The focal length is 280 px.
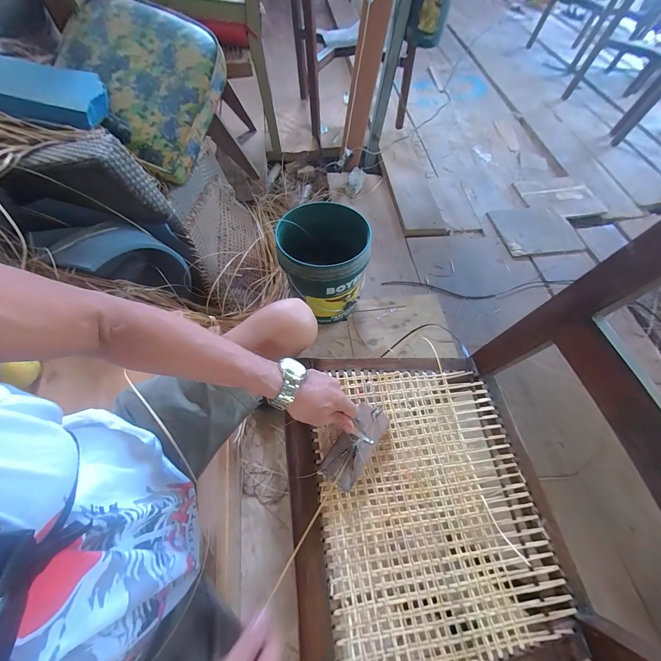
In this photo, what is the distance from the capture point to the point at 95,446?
0.985 ft

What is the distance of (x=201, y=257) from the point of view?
0.843 metres

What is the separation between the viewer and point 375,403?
0.495 metres

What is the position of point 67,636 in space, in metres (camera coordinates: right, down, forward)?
(-0.183, 0.213, 0.193)

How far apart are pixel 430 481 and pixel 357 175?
1.363 meters

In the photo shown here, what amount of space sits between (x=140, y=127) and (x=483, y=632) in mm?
1272

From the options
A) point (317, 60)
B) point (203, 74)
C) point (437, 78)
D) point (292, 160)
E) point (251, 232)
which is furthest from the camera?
point (437, 78)

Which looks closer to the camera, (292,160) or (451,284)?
(451,284)

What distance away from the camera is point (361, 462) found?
42.1 cm

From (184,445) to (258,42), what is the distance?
4.636 feet

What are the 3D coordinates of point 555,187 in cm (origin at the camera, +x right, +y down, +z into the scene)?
(123.5, -78.4, 152.1)

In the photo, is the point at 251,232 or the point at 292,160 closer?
the point at 251,232

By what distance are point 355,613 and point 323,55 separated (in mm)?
1983

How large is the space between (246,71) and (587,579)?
1901mm

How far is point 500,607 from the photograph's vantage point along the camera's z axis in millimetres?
384

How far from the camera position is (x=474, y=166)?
1.571m

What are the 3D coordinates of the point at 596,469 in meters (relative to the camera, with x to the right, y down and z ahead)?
(0.834, 0.436, 0.870)

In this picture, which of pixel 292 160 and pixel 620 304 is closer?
pixel 620 304

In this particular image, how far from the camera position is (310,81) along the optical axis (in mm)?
1573

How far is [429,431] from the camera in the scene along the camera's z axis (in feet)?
1.578

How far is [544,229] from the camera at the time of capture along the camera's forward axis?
1.361 metres

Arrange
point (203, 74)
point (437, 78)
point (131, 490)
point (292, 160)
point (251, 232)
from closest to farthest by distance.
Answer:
point (131, 490), point (203, 74), point (251, 232), point (292, 160), point (437, 78)

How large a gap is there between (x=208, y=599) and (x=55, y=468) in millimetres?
377
